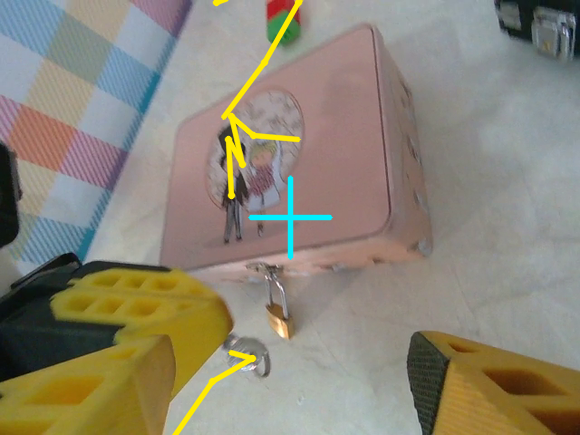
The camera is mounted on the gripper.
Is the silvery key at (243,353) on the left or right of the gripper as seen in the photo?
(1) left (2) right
1
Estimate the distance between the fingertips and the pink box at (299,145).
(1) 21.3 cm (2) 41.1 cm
1
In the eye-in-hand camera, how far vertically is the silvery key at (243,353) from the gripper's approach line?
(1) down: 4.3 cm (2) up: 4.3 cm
1
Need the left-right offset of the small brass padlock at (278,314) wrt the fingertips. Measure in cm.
left: 0.9 cm
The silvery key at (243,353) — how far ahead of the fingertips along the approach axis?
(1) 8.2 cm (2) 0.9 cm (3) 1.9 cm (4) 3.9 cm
4
